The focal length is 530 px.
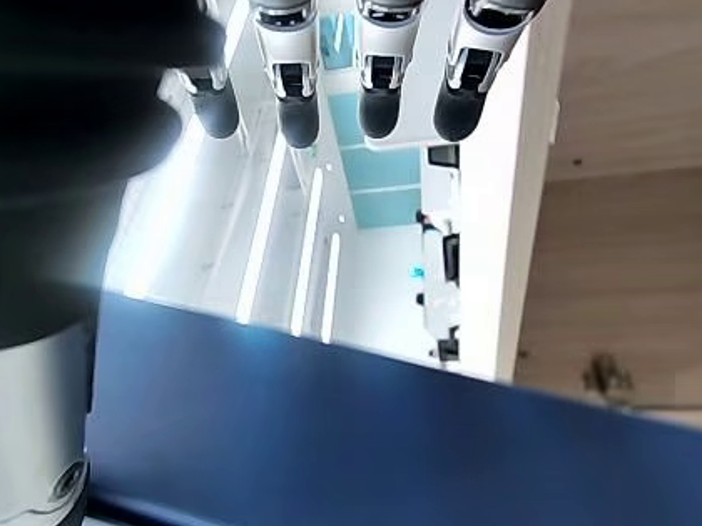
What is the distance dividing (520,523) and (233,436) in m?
0.06

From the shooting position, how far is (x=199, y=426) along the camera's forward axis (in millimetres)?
125

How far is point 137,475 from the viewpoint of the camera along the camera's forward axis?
11.6cm

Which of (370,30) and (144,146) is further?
(370,30)

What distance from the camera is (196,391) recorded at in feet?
0.43

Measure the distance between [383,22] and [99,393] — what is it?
123mm

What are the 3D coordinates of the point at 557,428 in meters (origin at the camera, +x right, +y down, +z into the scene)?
(0.046, 0.038, 0.130)

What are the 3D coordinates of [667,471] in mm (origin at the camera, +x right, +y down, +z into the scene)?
(67, 45, 126)

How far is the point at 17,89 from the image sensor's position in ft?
0.14

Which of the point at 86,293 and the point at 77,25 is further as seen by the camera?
the point at 86,293

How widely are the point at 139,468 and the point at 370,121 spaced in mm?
129

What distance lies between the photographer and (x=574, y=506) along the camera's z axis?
0.392 feet

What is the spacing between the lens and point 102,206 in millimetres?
60

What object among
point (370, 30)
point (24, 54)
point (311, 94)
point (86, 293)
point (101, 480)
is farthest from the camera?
point (311, 94)

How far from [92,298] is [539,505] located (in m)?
0.10

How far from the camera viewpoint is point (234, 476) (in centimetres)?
11.8

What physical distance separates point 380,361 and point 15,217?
10.1 cm

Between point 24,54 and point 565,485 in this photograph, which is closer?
point 24,54

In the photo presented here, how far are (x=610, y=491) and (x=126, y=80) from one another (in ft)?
0.41

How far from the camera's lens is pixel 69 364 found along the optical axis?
0.229 feet

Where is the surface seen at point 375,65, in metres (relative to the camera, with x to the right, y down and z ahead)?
(0.007, -0.061, 0.164)

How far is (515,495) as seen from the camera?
0.12 metres

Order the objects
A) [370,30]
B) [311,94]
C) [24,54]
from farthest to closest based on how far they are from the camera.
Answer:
1. [311,94]
2. [370,30]
3. [24,54]
